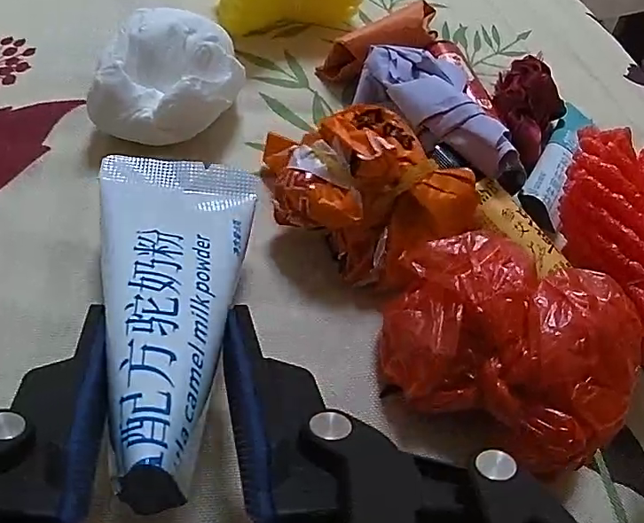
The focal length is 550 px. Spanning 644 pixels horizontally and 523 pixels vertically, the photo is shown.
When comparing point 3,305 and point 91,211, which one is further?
point 91,211

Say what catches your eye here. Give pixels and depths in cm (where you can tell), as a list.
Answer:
- white crumpled wad (167,74): 16.1 cm
- red plastic bag (499,335): 13.0 cm
- orange wrapper (366,184): 15.0 cm
- red foam net (641,220)

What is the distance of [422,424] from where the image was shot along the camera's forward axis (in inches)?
5.75

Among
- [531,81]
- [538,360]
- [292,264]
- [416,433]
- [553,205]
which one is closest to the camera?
[538,360]

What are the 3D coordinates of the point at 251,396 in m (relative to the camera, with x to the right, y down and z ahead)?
(-0.011, 0.023, 0.091)

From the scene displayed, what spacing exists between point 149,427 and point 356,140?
0.321ft

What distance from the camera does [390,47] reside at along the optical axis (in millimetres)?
196

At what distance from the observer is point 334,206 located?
14.9 cm

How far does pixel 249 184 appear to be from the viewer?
145mm

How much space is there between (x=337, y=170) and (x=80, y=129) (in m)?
0.10

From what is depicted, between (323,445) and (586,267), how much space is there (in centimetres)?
11.9

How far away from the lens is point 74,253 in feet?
0.49

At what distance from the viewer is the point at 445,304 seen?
13.6cm

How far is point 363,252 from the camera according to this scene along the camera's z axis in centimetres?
15.8

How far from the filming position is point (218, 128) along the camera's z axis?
19.0 cm

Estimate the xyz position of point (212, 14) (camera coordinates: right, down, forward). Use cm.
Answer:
(-4.8, -11.5, 23.4)

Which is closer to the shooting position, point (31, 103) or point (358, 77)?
point (31, 103)

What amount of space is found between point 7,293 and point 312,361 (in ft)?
0.29
